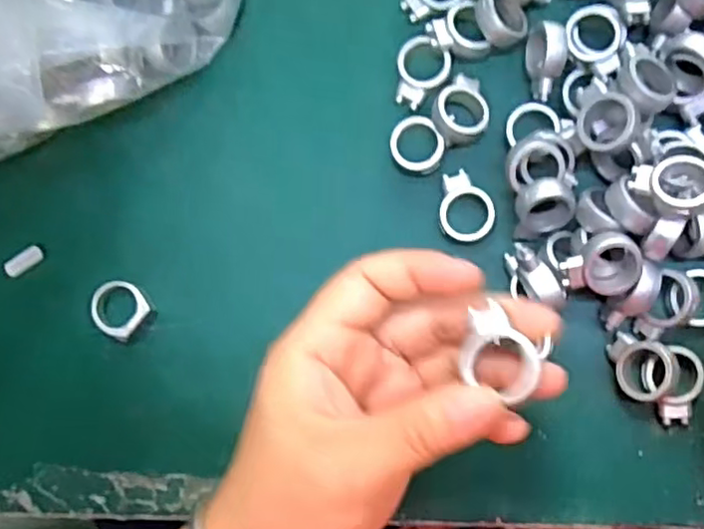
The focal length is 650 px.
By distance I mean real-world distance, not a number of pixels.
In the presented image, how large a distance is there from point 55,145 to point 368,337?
21.7 cm

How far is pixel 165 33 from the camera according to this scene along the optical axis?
32.0cm

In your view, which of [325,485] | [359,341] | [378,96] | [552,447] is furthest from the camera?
[378,96]

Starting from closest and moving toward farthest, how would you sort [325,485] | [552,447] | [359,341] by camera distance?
[325,485], [359,341], [552,447]

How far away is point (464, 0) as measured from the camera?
307 millimetres

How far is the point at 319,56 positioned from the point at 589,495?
0.249 meters

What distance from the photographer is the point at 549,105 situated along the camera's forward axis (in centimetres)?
29.8

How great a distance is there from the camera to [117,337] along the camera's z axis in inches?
12.90

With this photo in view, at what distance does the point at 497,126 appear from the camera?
30.4cm

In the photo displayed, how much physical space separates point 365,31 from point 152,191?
0.133 metres

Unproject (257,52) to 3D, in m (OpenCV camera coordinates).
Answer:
(-0.045, -0.106, 0.339)

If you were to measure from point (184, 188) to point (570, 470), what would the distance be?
23.1cm

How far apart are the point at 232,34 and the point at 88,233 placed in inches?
4.82

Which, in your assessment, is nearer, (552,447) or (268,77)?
(552,447)

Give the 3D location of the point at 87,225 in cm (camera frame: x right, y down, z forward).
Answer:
(-12.9, -1.9, 34.8)

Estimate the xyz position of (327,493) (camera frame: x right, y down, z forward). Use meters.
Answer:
(-0.007, 0.070, 0.198)

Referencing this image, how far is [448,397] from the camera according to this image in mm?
205

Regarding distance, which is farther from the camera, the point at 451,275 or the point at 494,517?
the point at 494,517

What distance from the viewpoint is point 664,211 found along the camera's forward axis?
255mm

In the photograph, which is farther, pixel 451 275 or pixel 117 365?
pixel 117 365

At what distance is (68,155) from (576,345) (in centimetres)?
26.9

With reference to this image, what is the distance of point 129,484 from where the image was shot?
32.7 cm

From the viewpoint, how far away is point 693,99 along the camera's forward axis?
0.277m
